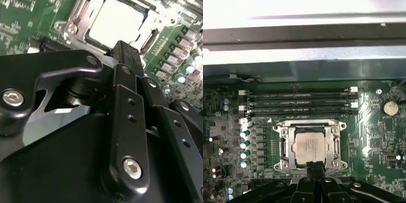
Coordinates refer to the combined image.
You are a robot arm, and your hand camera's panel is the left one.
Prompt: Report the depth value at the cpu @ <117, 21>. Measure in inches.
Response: Close to 8.4 in.

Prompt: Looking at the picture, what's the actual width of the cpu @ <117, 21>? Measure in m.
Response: It's about 0.042 m across.

